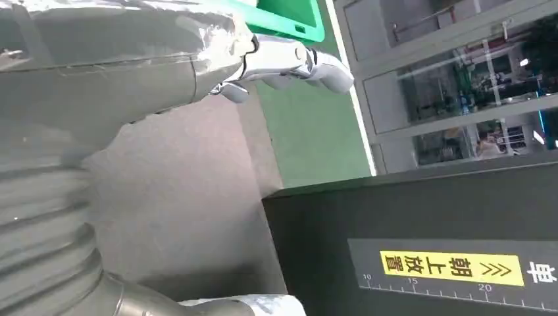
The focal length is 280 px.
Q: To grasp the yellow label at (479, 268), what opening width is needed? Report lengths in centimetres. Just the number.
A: 2.1
